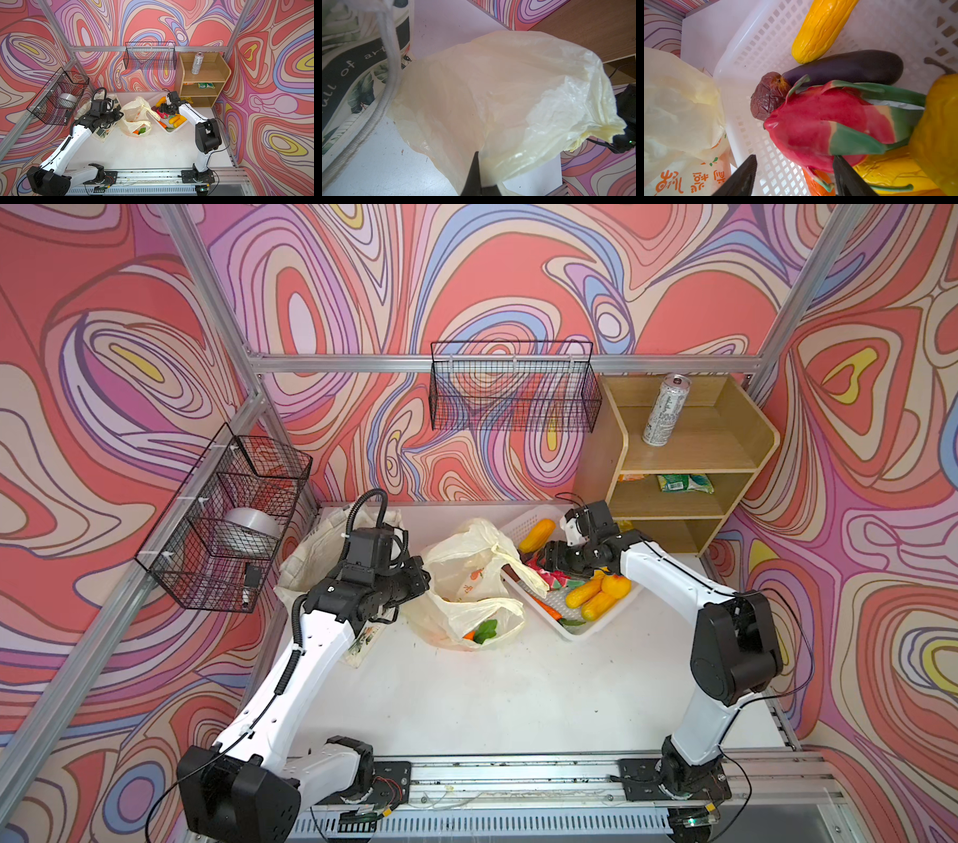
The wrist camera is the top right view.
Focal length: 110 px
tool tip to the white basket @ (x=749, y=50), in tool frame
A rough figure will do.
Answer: left by 7 cm, up by 7 cm, forward by 13 cm
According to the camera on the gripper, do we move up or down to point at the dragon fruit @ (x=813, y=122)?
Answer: up
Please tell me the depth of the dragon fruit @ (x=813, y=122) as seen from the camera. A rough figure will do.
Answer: ~9 cm
